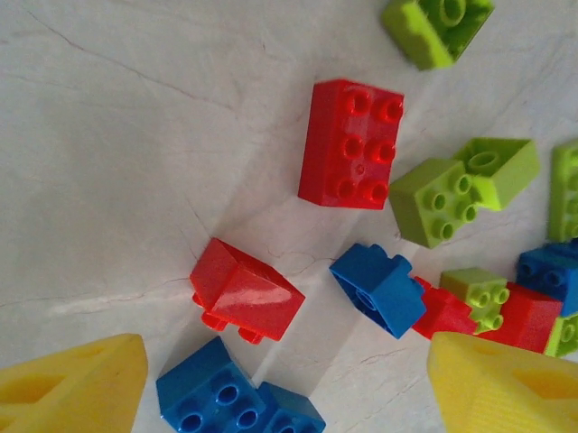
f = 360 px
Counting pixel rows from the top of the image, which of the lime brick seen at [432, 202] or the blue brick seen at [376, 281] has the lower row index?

the lime brick

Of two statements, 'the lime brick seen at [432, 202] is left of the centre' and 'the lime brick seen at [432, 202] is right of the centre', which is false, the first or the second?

the first

